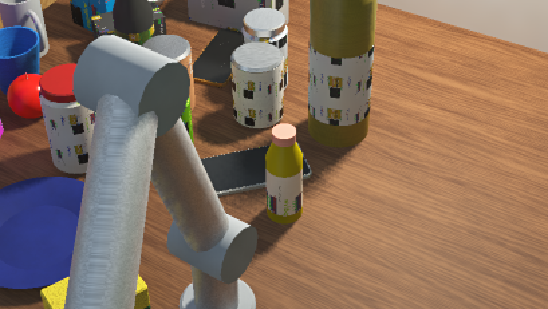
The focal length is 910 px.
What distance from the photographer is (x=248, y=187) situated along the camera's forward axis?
48.36 inches

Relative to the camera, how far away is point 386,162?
1.274 meters

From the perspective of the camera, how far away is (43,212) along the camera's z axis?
3.935 ft

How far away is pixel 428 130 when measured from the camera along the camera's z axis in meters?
1.326

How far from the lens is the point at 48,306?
1.038 metres

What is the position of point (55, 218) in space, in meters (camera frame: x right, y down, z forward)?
(-0.288, 0.085, 1.190)

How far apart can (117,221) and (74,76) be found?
0.460 feet

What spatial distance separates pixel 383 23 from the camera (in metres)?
1.540

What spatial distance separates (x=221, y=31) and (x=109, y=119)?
2.707 feet

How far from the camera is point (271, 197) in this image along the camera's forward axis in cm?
116.4

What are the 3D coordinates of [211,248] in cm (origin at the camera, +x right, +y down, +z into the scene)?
(-6.5, 9.7, 94.1)

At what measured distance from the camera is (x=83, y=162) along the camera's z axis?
4.078 ft

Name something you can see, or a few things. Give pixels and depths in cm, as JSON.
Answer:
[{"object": "cup", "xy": [12, 46], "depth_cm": 141.3}, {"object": "plate", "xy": [23, 233], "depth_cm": 117.0}, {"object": "can", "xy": [257, 84], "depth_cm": 127.3}, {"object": "mug", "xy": [23, 11], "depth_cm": 141.2}]
